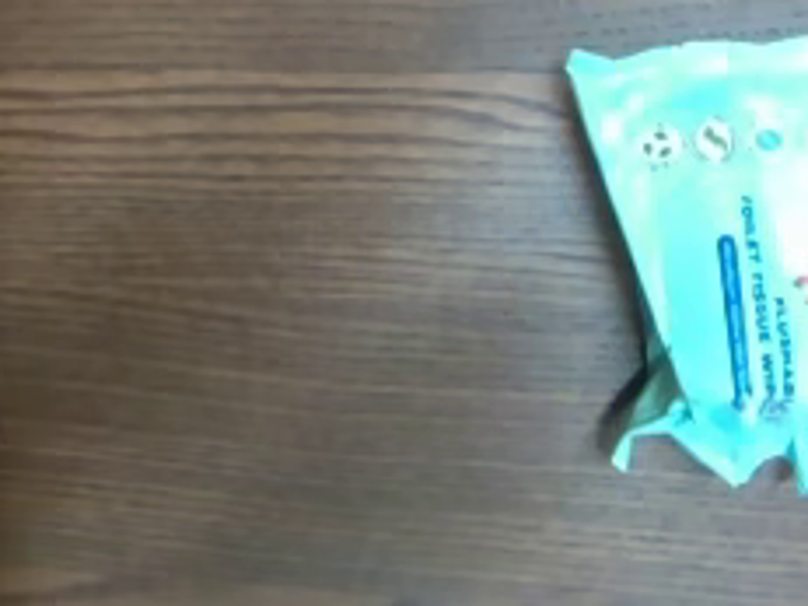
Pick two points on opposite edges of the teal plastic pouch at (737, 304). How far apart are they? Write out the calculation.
Physical size ≈ 12.5 cm
Edges: (719, 45), (749, 475)
Size in the image = √((749 - 719)² + (475 - 45)²) = 431 px
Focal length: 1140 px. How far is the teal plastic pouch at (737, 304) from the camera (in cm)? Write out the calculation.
Distance = focal length · physical size / size in the image = 1140 · 12.5 / 431 = 33.1 cm
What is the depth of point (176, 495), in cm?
36.5
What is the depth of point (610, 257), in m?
0.35
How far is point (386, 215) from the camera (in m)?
0.36
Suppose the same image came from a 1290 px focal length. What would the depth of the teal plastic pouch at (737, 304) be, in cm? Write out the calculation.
Distance = focal length · physical size / size in the image = 1290 · 12.5 / 431 = 37.4 cm
